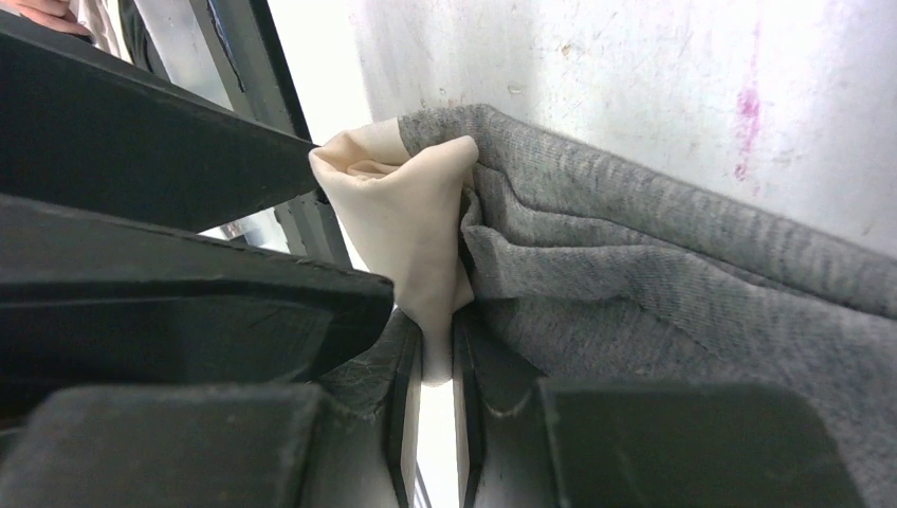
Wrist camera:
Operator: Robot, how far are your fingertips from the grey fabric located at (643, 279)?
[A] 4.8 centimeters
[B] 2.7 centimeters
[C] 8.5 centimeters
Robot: C
